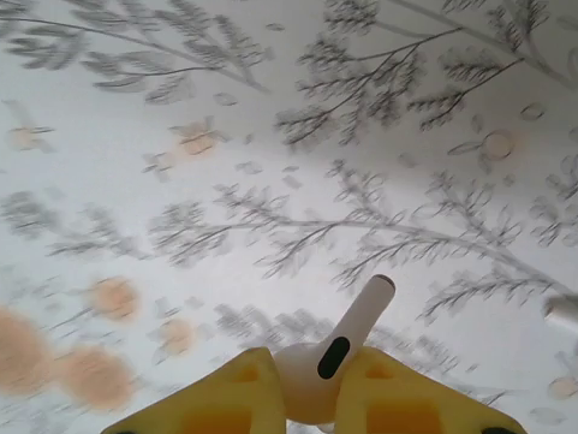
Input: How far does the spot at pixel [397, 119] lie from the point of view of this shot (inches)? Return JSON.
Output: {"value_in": 5.7}
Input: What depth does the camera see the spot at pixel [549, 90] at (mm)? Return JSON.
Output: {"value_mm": 135}
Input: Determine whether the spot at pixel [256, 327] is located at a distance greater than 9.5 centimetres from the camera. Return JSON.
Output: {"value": true}
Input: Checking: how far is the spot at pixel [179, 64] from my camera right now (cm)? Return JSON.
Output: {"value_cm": 15.0}
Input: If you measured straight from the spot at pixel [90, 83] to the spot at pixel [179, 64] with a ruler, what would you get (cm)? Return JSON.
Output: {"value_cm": 3.2}
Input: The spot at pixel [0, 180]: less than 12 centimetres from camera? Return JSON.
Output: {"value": false}
